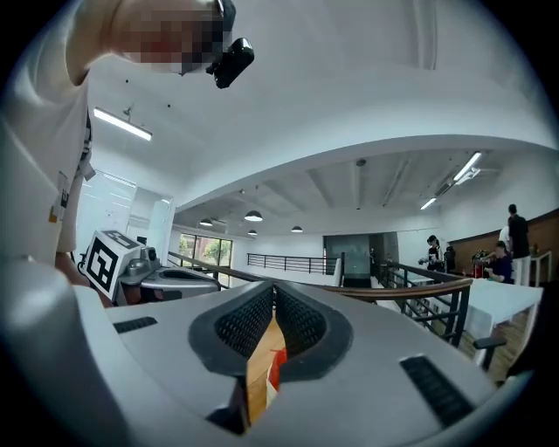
What's the distance between pixel (275, 158) and pixel (157, 226)? Report lengths in m.
Answer:
3.49 meters
What's the distance between pixel (275, 326) and pixel (276, 339)? Report lengths in m.
Answer:
0.14 meters
What's the distance between pixel (392, 202) and pixel (388, 163)? Report lengths in m.
Answer:
2.88 meters
